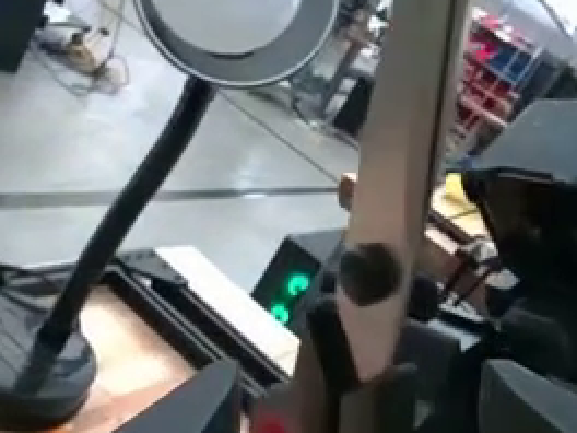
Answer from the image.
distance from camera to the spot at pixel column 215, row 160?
The camera is 157.2 inches from the spot at pixel column 215, row 160.
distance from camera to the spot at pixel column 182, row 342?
The camera is 26.6 inches from the spot at pixel column 182, row 342.
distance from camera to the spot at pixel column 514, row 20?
The camera is 194.9 inches from the spot at pixel column 514, row 20.
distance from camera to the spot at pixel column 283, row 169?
The camera is 179.2 inches from the spot at pixel column 283, row 169.
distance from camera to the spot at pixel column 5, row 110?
The camera is 129.3 inches from the spot at pixel column 5, row 110.
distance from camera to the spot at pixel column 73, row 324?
The camera is 21.7 inches from the spot at pixel column 73, row 324.
